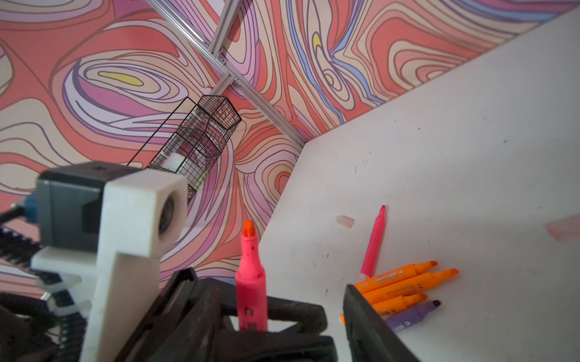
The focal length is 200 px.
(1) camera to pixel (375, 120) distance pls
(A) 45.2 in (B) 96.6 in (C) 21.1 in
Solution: C
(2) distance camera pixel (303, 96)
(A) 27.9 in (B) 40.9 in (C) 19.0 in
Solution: A
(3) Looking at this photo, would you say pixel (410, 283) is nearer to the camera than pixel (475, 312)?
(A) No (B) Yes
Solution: A
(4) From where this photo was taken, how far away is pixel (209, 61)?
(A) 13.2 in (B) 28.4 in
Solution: B
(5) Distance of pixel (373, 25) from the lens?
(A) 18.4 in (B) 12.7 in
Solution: A
